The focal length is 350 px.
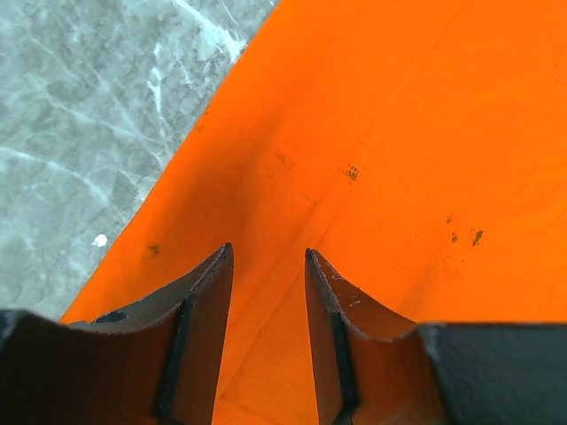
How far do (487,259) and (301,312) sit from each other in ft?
0.508

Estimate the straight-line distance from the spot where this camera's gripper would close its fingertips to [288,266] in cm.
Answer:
7.8

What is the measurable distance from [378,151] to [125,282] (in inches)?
7.22

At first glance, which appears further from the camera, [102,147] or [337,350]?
[102,147]

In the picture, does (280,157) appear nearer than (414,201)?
Yes

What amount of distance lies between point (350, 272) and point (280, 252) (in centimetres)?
5.1

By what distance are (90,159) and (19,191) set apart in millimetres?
41

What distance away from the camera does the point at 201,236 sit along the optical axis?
21.2 cm

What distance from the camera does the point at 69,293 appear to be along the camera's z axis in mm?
197

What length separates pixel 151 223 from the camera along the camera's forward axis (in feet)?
0.671

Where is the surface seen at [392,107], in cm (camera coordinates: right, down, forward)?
(7.8, -7.6, 24.4)

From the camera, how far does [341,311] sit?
81 mm

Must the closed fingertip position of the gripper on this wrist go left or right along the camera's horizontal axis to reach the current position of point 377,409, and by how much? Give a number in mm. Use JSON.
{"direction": "right", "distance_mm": 20}

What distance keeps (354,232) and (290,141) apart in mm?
75

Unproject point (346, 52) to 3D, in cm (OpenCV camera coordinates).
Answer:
(4.4, -11.0, 23.5)

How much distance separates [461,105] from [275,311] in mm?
203

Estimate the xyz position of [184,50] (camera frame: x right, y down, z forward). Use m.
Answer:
(-0.060, -0.101, 0.212)

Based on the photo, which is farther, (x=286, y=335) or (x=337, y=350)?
(x=286, y=335)

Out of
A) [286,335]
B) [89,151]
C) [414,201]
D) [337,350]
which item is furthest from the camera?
[414,201]

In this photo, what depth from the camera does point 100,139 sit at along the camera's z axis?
201mm

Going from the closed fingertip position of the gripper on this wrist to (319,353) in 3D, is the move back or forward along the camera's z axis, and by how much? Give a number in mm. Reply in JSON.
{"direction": "back", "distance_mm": 57}

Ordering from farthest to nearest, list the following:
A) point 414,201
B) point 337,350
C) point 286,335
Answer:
point 414,201 > point 286,335 > point 337,350

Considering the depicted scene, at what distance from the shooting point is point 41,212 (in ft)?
0.635

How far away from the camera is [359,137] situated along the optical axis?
23.7cm

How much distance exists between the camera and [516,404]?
29mm

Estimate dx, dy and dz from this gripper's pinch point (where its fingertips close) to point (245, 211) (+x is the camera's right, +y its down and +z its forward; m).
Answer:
(-0.017, -0.020, 0.069)

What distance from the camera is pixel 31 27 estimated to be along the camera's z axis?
0.628 ft
